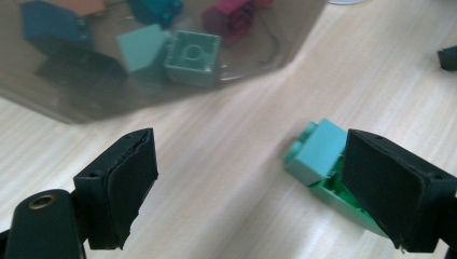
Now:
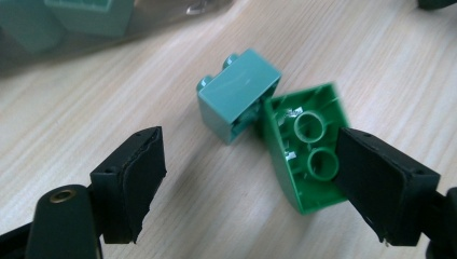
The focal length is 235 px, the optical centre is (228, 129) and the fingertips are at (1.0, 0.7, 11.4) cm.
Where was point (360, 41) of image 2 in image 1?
[393, 94]
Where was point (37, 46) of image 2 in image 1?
[147, 93]
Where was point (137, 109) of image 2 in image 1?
[221, 143]
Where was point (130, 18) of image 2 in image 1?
[218, 75]
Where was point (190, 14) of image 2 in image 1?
[260, 70]
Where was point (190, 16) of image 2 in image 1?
[260, 71]
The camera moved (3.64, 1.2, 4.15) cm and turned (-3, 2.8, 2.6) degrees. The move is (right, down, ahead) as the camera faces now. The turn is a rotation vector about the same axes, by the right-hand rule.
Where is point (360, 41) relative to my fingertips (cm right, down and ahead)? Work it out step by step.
Same point in image 1: (393, 94)
Lens distortion: small
Corrected for the turn = (393, 94) rotated by (3, -2.8, -2.6) degrees = (376, 76)
Shift in y = 76 - 41 = 35 px
Pixels from centre = 76 - 129 = -53 px
Depth = (focal length × move down - pixels from centre × move ahead) / shift = (235 × 1.2 - (-53) × 4.15) / 35 = (282 - (-219.95)) / 35 = 501.95 / 35 = 14.3 cm
Right of the camera = (x - centre x) × depth / focal length = (360 - 228) × 14.3 / 235 = 8.0 cm
Down from the camera = (y - centre y) × depth / focal length = (41 - 129) × 14.3 / 235 = -5.4 cm
Offset = (right, down, depth) - fingertips = (8.0, -5.4, 14.3) - (1.0, 0.7, 11.4) = (7.0, -6.1, 2.9) cm
Between the fingers? no
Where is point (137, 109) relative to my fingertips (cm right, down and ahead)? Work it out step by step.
Same point in image 1: (221, 143)
Lens distortion: small
Corrected for the turn = (221, 143) rotated by (3, -2.8, -2.6) degrees = (210, 131)
Shift in x = 210 - 137 = 73 px
Pixels from centre = 210 - 228 = -18 px
Depth = (focal length × move right - pixels from centre × move ahead) / shift = (235 × 3.64 - (-18) × 4.15) / 73 = (855.4 - (-74.7)) / 73 = 930.1 / 73 = 12.7 cm
Right of the camera = (x - centre x) × depth / focal length = (137 - 228) × 12.7 / 235 = -4.9 cm
Down from the camera = (y - centre y) × depth / focal length = (109 - 129) × 12.7 / 235 = -1.1 cm
Offset = (right, down, depth) - fingertips = (-4.9, -1.1, 12.7) - (1.0, 0.7, 11.4) = (-5.9, -1.8, 1.3) cm
Between the fingers? no
